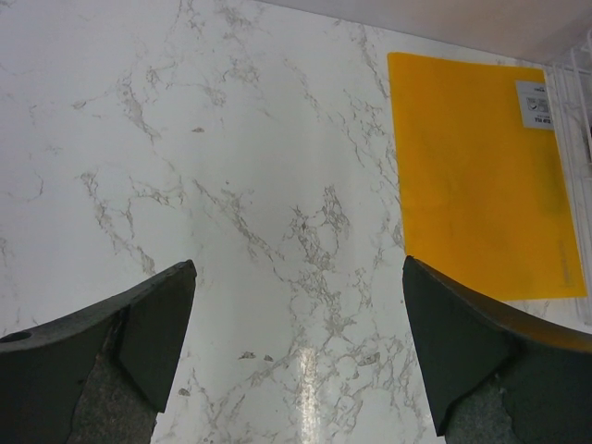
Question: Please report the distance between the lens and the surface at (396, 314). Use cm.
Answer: In this image, the depth of the surface at (396, 314) is roughly 39.0 centimetres.

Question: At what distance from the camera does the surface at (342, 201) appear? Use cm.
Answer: By my estimate, the surface at (342, 201) is 39.9 centimetres from the camera.

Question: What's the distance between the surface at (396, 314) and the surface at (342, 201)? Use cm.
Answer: The distance of the surface at (396, 314) from the surface at (342, 201) is about 13.6 centimetres.

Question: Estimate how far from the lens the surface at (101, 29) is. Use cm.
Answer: The z-distance from the camera to the surface at (101, 29) is 36.2 centimetres.

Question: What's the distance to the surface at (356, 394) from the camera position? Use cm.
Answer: The camera sees the surface at (356, 394) at a depth of 36.1 centimetres.

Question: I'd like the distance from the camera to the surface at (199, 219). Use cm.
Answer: The camera is separated from the surface at (199, 219) by 35.2 centimetres.

